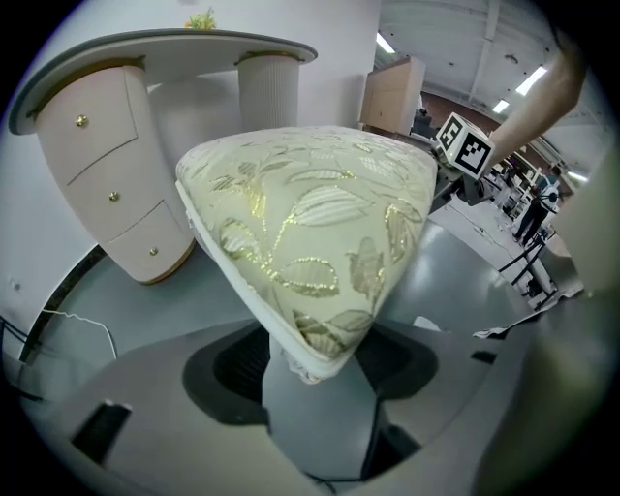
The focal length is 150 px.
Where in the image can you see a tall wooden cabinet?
(392, 91)

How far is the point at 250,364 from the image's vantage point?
62 mm

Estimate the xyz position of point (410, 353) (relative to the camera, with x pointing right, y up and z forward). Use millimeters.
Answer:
(40, -43, 45)

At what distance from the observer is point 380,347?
6.3cm

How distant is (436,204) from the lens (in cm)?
20.9

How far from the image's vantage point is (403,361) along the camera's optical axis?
0.153 feet

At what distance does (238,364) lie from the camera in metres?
0.05

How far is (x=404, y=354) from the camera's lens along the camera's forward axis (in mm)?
47

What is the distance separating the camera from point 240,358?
0.184 feet

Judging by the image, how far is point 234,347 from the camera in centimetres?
5.4
